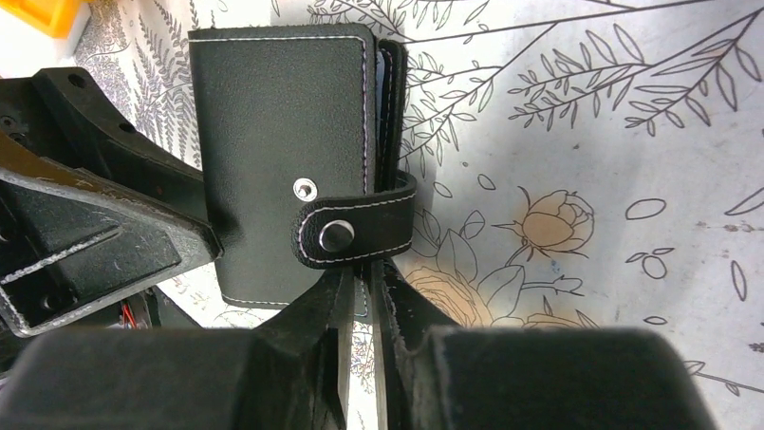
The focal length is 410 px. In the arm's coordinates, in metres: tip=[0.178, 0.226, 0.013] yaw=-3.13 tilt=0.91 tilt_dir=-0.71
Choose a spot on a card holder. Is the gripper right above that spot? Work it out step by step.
Card holder: at (292, 138)
Spot straight below the gripper: (383, 248)
Gap right in the image: about -0.013 m
Gap up in the image: about 0.044 m
Image right, in the arm's axes = (cos(yaw), sin(yaw)) = (cos(-3.13), sin(-3.13)) = (-1.000, -0.012)
Image up, in the arm's axes = (-sin(yaw), cos(yaw)) = (0.012, -1.000)
Move = gap right * image right + gap up * image up = -0.013 * (-1.000, -0.012) + 0.044 * (0.012, -1.000) = (0.014, -0.044) m
Goal = tip + move = (0.178, 0.226) + (0.014, -0.044) = (0.192, 0.182) m
Distance to move = sqrt(0.014^2 + (-0.044)^2) = 0.046 m
Lined up (within 0.02 m)? 0.046 >= 0.02, so no
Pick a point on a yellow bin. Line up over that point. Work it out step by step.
Yellow bin: at (44, 7)
Spot straight below the gripper: (383, 248)
Gap right in the image: about -0.259 m
Gap up in the image: about 0.106 m
Image right, in the arm's axes = (cos(yaw), sin(yaw)) = (cos(-3.13), sin(-3.13)) = (-1.000, -0.012)
Image up, in the arm's axes = (-sin(yaw), cos(yaw)) = (0.012, -1.000)
Move = gap right * image right + gap up * image up = -0.259 * (-1.000, -0.012) + 0.106 * (0.012, -1.000) = (0.260, -0.103) m
Goal = tip + move = (0.178, 0.226) + (0.260, -0.103) = (0.438, 0.123) m
Distance to move = sqrt(0.260^2 + (-0.103)^2) = 0.280 m
Lined up to begin with (within 0.02 m)? 0.280 >= 0.02, so no
